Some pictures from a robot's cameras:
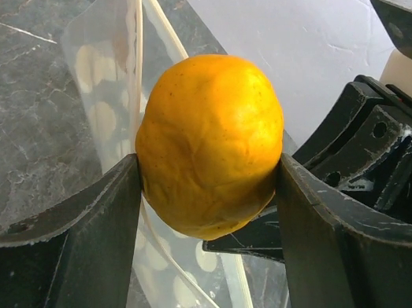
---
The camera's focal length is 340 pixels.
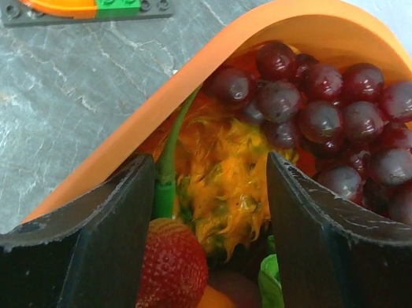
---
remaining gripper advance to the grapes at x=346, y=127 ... 2.0 cm
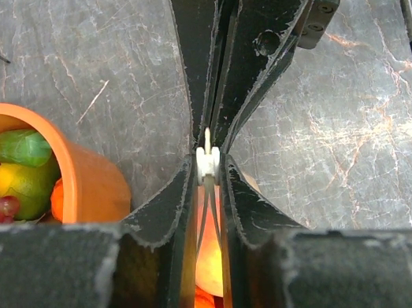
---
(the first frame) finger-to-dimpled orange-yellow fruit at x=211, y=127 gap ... 4.1 cm
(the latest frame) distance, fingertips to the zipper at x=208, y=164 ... 1.3 cm
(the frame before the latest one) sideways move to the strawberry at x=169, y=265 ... left 1.5 cm
